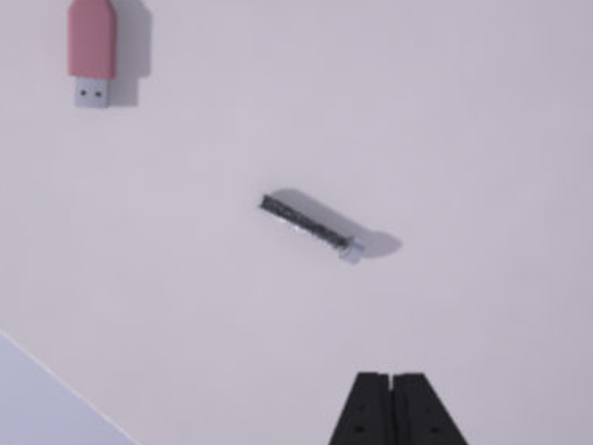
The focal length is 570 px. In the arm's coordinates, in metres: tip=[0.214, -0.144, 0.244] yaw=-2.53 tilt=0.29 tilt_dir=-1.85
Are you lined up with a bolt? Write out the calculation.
Bolt: pixel (313, 229)
Going straight down, the gripper lands at: (296, 194)
Error right in the image ≈ 0.007 m
Error up in the image ≈ -0.013 m
Image right, in the arm's axes = (cos(yaw), sin(yaw)) = (cos(-2.53), sin(-2.53)) = (-0.819, -0.574)
Image up, in the arm's axes = (-sin(yaw), cos(yaw)) = (0.574, -0.819)
Move = error right · image right + error up · image up = 0.007 · (-0.819, -0.574) + (-0.013) · (0.574, -0.819) = (-0.013, 0.007) m
Goal = tip + move = (0.214, -0.144) + (-0.013, 0.007) = (0.201, -0.137) m
Distance to move = √((-0.013)² + 0.007²) = 0.015 m
Lined up (within 0.02 m)? 0.015 < 0.02, so yes
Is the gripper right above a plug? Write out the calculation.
Plug: pixel (91, 50)
Going straight down, the gripper lands at: (296, 194)
Error right in the image ≈ -0.080 m
Error up in the image ≈ 0.063 m
Image right, in the arm's axes = (cos(yaw), sin(yaw)) = (cos(-2.53), sin(-2.53)) = (-0.819, -0.574)
Image up, in the arm's axes = (-sin(yaw), cos(yaw)) = (0.574, -0.819)
Move = error right · image right + error up · image up = -0.080 · (-0.819, -0.574) + 0.063 · (0.574, -0.819) = (0.102, -0.006) m
Goal = tip + move = (0.214, -0.144) + (0.102, -0.006) = (0.316, -0.150) m
Distance to move = √(0.102² + (-0.006)²) = 0.102 m
Lined up (within 0.02 m)? 0.102 ≥ 0.02, so no
